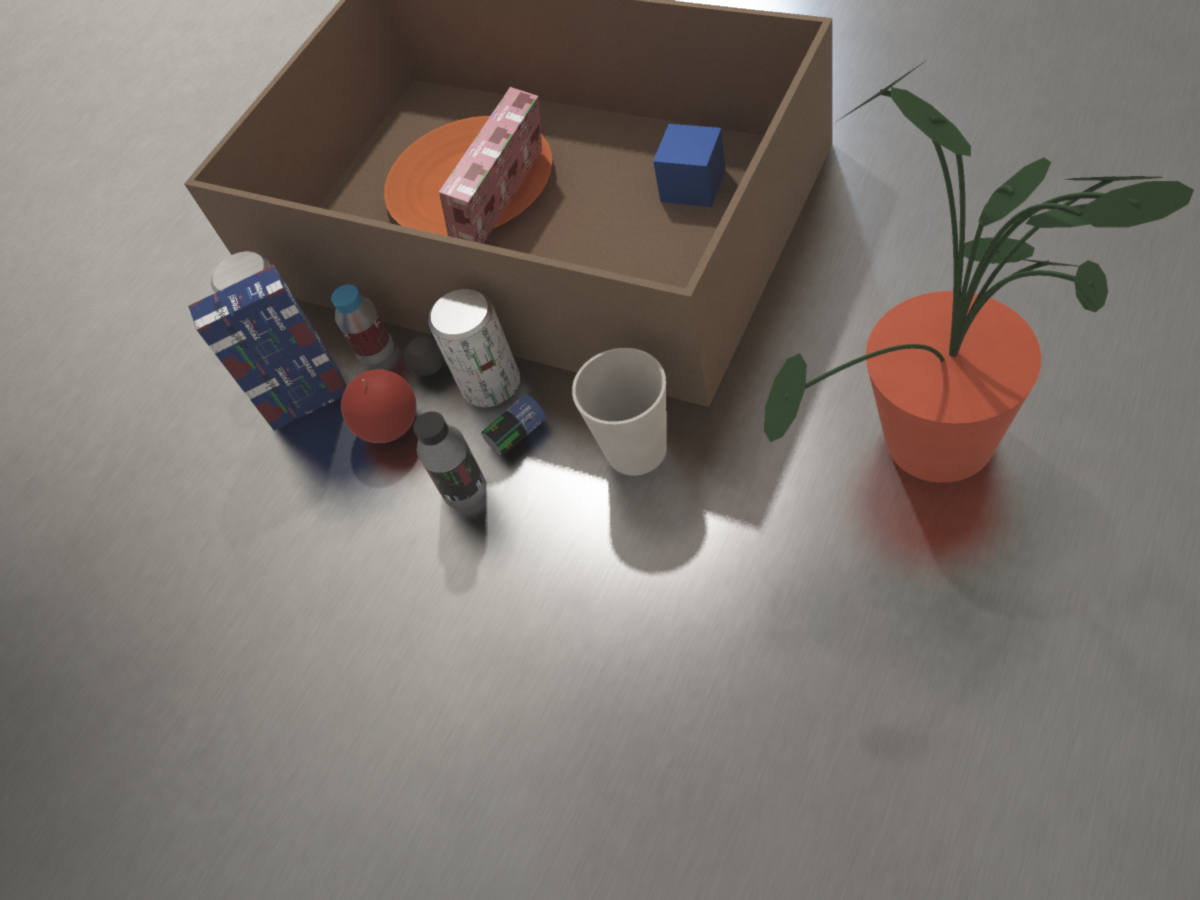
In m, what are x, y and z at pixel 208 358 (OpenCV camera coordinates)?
(-0.461, -0.108, 1.253)

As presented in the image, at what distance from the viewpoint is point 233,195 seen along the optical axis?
114.1 cm

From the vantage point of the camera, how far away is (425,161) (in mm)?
1358

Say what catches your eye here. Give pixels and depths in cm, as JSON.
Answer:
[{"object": "bottle", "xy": [361, 325], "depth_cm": 114.8}, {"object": "battery", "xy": [513, 425], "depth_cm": 108.0}]

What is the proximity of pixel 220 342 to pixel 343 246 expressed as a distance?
0.170m

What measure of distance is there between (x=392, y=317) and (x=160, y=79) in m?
0.693

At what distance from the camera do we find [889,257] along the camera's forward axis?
1151mm

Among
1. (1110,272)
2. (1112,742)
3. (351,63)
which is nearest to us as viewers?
(1112,742)

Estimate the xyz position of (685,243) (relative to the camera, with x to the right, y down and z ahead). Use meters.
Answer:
(0.097, -0.235, 1.212)

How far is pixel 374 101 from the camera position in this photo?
140.8 cm

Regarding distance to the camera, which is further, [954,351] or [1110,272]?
[1110,272]

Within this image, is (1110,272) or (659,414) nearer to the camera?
(659,414)

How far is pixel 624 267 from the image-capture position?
120.9cm

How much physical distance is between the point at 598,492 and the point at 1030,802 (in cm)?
46.7

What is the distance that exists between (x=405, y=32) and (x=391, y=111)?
0.339 ft

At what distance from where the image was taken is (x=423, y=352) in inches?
45.01

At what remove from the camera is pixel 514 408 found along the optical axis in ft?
3.570

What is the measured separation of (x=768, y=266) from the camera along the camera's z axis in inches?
45.26
